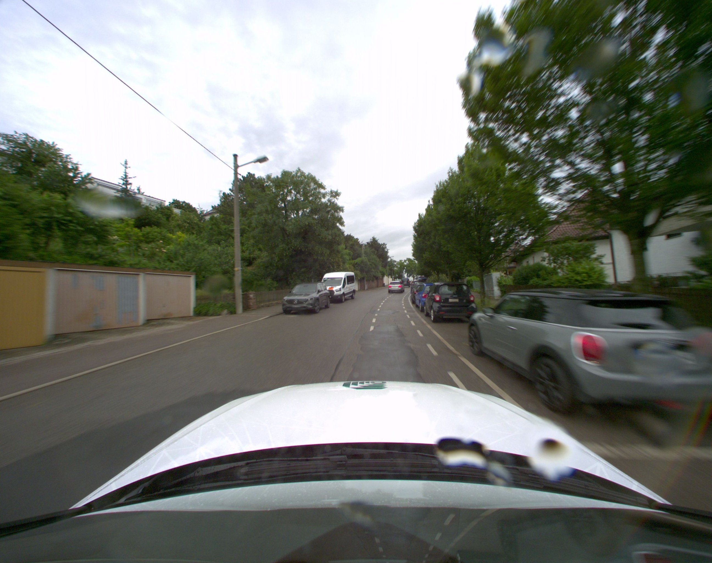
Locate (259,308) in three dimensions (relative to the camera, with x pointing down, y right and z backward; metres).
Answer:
(1.79, -6.49, -17.12)

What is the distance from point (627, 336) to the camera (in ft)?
9.22

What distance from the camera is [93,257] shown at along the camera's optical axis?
17.9 meters

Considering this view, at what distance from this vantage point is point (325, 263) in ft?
94.0

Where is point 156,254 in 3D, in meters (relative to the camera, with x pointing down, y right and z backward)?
(-2.22, -18.06, -23.59)

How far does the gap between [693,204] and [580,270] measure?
815 centimetres

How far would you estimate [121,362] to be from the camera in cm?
556

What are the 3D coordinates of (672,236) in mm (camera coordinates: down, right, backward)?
(-1851, 13425, -11493)

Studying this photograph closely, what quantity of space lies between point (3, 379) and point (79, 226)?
18.7 m

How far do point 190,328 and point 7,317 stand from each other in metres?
4.21

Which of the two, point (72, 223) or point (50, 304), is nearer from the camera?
point (50, 304)

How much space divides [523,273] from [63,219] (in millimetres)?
28380

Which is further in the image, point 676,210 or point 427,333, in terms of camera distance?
point 427,333

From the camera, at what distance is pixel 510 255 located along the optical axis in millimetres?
13386

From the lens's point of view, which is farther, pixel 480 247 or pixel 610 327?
pixel 480 247

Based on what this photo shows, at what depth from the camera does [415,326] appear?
9.40 meters

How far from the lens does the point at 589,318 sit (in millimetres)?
3023

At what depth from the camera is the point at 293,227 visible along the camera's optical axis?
914 inches

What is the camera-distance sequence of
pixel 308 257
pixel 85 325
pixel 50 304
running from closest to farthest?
pixel 50 304
pixel 85 325
pixel 308 257

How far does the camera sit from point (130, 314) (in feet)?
34.9

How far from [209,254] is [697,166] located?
82.6 feet

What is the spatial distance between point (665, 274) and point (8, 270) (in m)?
22.0

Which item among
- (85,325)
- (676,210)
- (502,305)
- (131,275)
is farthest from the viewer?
(131,275)
